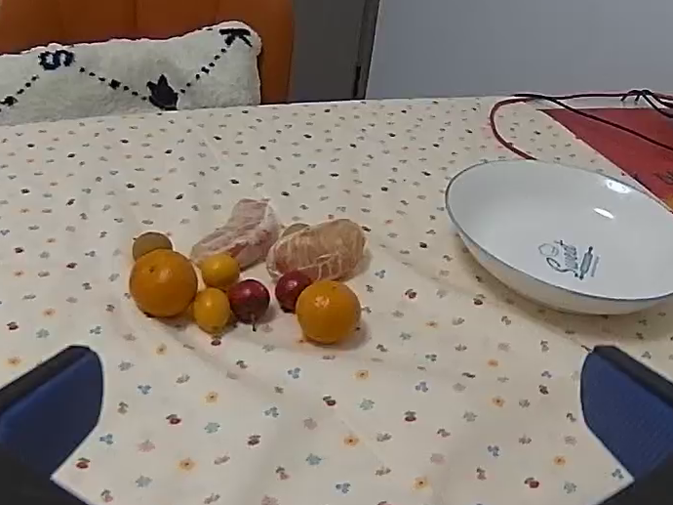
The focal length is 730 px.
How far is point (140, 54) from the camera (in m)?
1.000
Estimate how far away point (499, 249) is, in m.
0.548
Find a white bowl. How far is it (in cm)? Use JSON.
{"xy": [574, 238], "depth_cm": 57.9}
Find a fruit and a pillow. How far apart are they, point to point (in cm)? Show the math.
Fruit: pixel (161, 283), depth: about 42.3 cm
Pillow: pixel (205, 66), depth: about 104.6 cm
Gap in the image plane: about 24.7 cm
Depth gap = 104.6 - 42.3 = 62.3 cm
Straight-line distance = sqrt(gap in the image plane^2 + depth gap^2) = sqrt(24.7^2 + 62.3^2) = 67.0 cm
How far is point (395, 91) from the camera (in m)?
2.227
